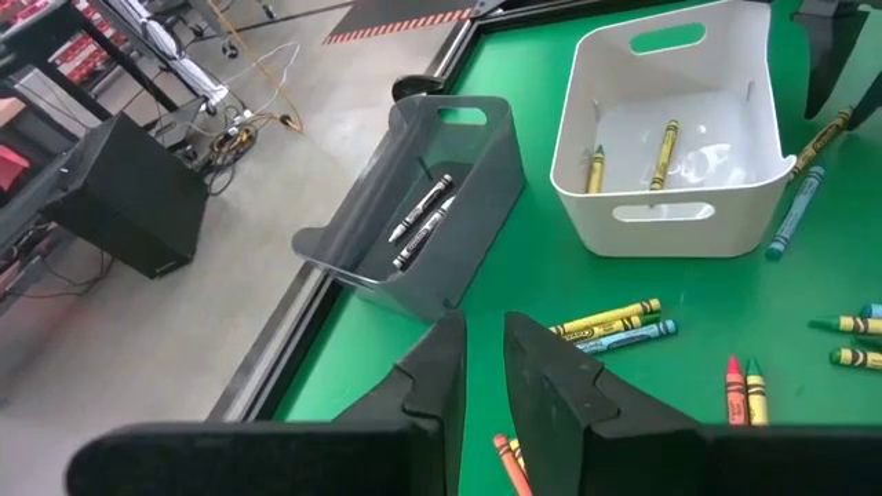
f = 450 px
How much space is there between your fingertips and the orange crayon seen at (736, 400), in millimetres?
It's 220 millimetres.
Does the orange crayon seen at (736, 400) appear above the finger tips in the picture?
No.
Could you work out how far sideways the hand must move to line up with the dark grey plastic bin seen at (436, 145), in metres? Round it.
Roughly 0.02 metres to the left for the dark grey plastic bin seen at (436, 145).
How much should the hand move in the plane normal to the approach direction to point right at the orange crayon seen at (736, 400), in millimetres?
The alignment correction needed for the orange crayon seen at (736, 400) in gripper coordinates is 155 millimetres to the right and 110 millimetres down.
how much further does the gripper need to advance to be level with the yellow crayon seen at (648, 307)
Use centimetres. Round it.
About 18 centimetres along the axis.
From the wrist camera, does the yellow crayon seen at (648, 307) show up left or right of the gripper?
Right, that's it.
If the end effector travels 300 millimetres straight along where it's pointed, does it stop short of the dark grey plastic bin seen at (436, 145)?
yes
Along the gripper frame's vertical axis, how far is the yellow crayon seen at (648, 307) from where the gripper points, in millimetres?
The up/down offset of the yellow crayon seen at (648, 307) from the tool axis, in the gripper's own frame, is 83 millimetres down.
